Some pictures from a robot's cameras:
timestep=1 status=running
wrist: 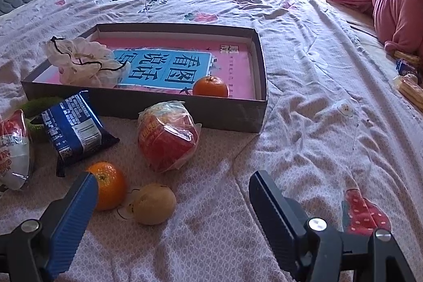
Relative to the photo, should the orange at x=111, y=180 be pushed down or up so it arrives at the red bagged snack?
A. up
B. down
A

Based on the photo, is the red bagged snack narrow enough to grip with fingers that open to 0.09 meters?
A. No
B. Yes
B

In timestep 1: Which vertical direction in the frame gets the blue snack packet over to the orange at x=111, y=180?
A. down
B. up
A

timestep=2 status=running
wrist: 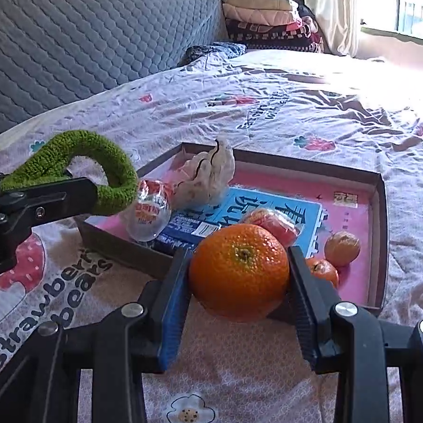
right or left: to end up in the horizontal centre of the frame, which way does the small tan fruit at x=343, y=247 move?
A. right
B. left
B

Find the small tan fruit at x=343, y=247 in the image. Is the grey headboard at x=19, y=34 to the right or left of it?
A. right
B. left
B

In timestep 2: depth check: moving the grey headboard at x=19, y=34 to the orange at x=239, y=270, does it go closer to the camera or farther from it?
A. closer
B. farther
A

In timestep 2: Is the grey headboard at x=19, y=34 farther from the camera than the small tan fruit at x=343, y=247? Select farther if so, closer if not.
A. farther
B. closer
A

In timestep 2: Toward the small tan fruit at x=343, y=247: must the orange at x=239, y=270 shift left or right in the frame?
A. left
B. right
B

